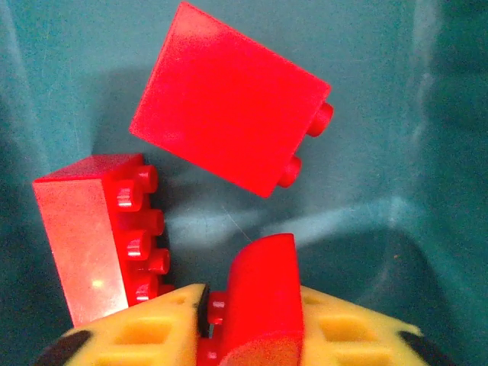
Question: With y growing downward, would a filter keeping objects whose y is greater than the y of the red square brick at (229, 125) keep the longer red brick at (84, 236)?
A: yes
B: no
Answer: A

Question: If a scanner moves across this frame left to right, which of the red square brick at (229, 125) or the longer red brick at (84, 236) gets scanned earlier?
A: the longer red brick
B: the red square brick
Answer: A

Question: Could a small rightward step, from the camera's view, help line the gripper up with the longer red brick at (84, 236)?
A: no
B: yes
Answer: A

